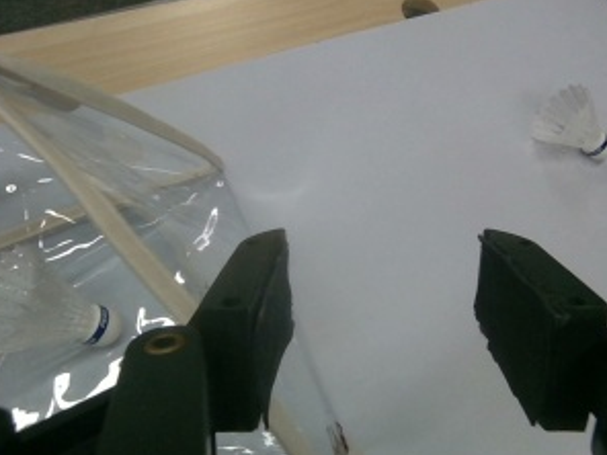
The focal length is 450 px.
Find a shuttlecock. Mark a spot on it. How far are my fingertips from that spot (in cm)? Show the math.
Where the fingertips would meet: at (379, 267), depth ≈ 11.4 cm
Shuttlecock: at (25, 316), depth ≈ 29.6 cm
Forward = object depth - fingertip depth = 29.6 - 11.4 = 18.2 cm
Right of the fingertips ≈ -22.1 cm
Down from the fingertips ≈ 4.5 cm
Straight-line distance = √(forward² + right² + down²) = √(18.2² + (-22.1)² + 4.5²) = 29.0 cm
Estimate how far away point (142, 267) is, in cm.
13.7
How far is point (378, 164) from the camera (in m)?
0.405
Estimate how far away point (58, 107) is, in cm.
20.9
